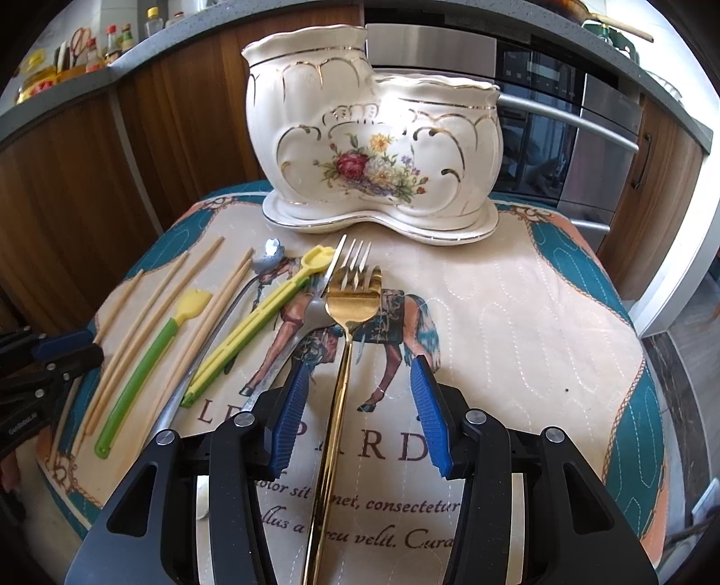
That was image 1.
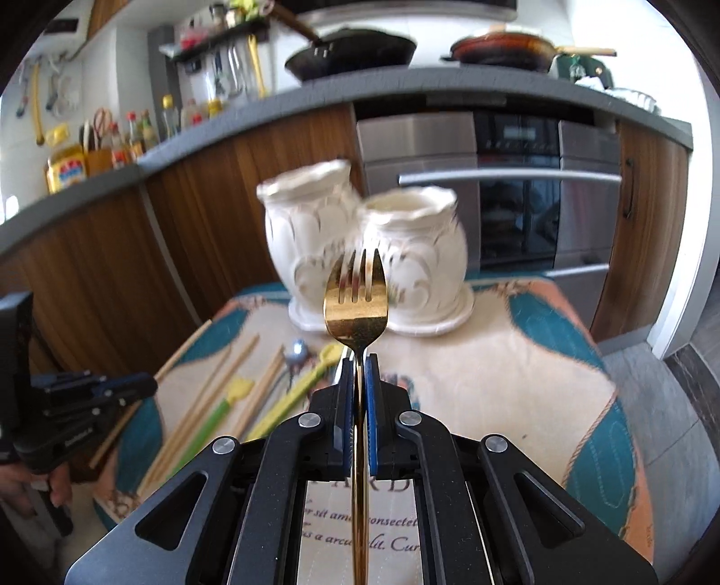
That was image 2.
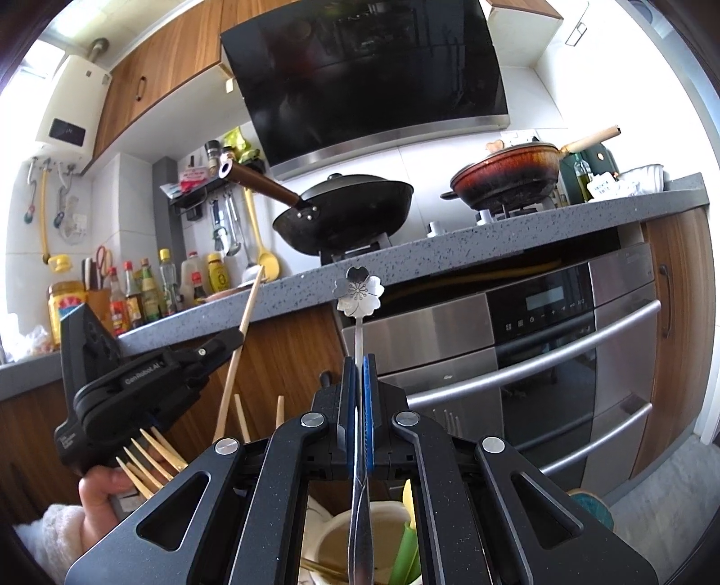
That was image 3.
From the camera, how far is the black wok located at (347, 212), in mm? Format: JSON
{"result_mm": 542}
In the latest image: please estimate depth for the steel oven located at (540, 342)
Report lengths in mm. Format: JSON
{"result_mm": 338}
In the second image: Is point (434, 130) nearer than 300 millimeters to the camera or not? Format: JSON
{"result": false}
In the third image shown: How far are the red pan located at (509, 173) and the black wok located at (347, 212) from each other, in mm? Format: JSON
{"result_mm": 368}
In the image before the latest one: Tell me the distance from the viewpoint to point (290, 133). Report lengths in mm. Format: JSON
{"result_mm": 402}
